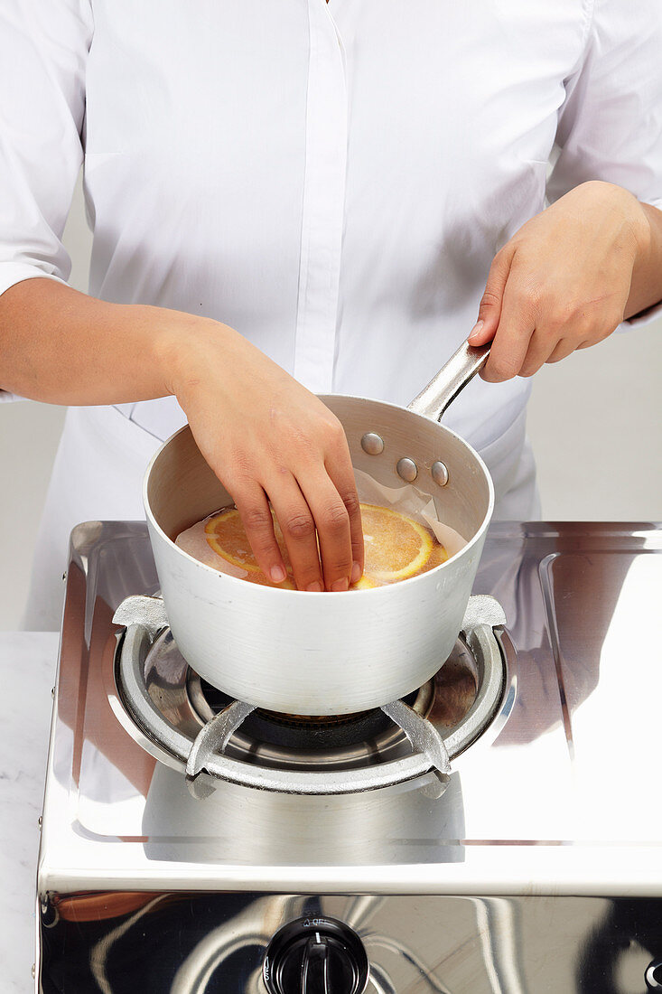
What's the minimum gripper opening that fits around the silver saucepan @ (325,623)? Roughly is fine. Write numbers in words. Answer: eighteen centimetres
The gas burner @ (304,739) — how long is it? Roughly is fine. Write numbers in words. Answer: twenty centimetres
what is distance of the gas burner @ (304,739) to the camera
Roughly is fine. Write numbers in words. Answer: eighty-one centimetres
